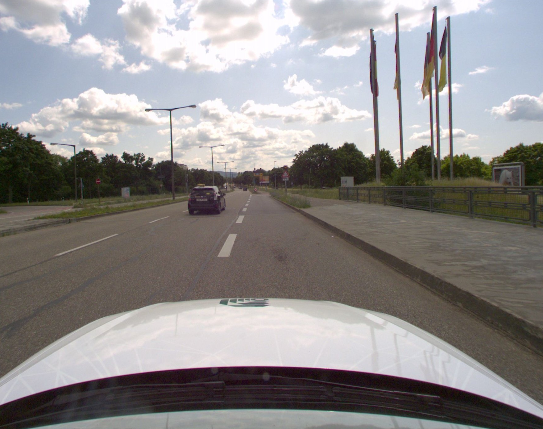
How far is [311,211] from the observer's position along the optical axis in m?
15.1

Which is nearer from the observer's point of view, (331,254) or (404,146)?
(331,254)

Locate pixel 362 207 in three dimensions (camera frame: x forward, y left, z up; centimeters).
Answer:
(1615, -459, 41)

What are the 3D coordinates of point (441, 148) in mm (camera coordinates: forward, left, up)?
(33586, -17950, 7051)

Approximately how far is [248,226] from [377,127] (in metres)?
34.4

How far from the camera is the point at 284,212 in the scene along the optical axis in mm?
17553

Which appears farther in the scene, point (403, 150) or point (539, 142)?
point (539, 142)

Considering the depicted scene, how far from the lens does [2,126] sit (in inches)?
1843

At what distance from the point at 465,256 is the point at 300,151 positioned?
249 ft

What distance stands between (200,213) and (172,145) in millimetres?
16926

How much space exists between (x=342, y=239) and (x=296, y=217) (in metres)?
5.91

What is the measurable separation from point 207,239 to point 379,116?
3771 centimetres

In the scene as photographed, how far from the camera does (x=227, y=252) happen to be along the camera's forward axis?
6887mm

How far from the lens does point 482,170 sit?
260 feet

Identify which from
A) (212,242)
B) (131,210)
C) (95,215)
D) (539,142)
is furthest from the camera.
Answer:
(539,142)

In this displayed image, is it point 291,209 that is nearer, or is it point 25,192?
point 291,209

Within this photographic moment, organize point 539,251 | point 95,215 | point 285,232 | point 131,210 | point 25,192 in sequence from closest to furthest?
point 539,251 < point 285,232 < point 95,215 < point 131,210 < point 25,192

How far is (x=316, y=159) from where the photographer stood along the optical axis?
73845 millimetres

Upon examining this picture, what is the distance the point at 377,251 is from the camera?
265 inches

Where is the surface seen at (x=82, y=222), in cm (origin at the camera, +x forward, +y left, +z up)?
(1237, 832, -37)

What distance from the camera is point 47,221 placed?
10.9 m

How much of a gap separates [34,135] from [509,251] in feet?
219

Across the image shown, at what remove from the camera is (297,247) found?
7.57 metres
